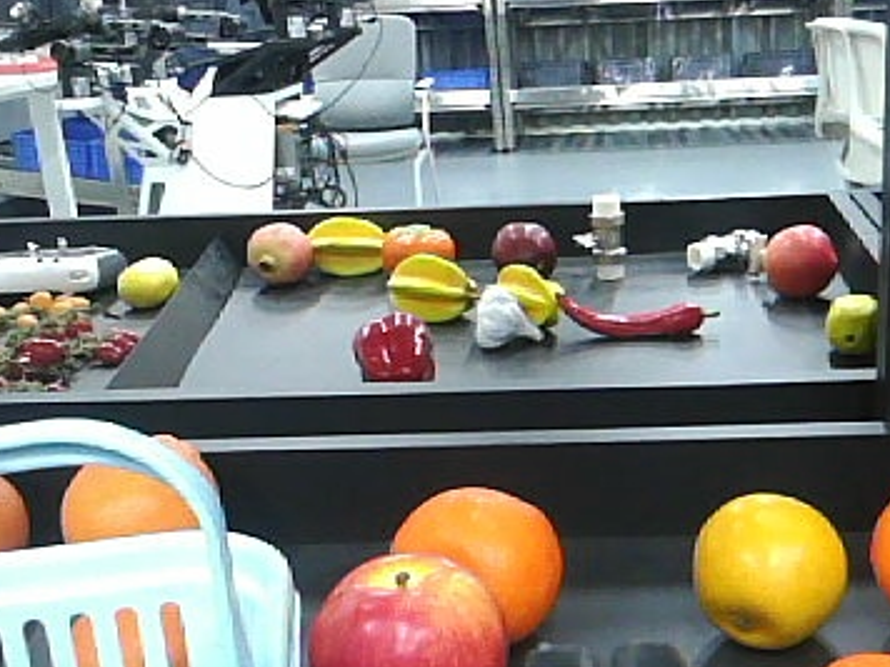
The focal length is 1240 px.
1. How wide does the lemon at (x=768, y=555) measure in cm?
8.2 cm
